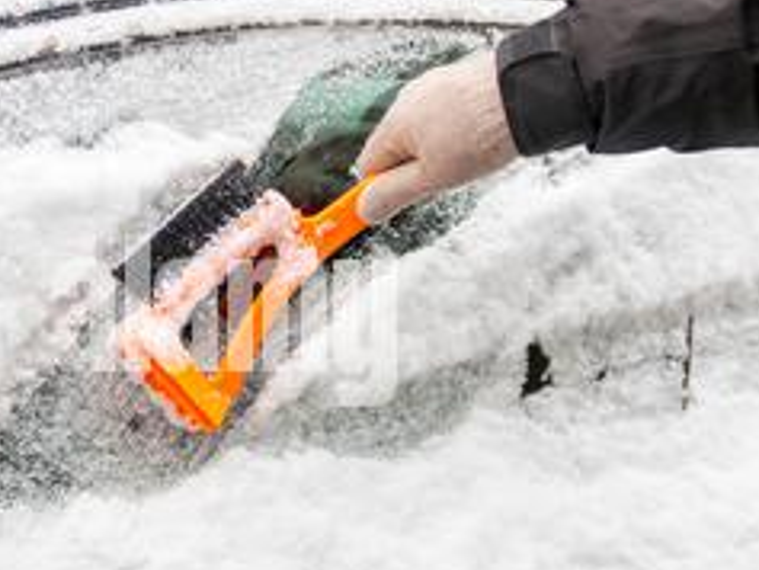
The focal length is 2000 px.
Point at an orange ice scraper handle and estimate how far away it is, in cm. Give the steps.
Pixel: (261, 318)
Edge pixels: (152, 392), (366, 177)
Size in the image = √((366 - 152)² + (392 - 177)²) = 303 px
Physical size ≈ 15.5 cm
Distance = focal length · physical size / size in the image = 2000 · 15.5 / 303 = 102.3 cm
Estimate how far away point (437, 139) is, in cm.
103.8
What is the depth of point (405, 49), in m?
1.122
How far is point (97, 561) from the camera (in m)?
0.967
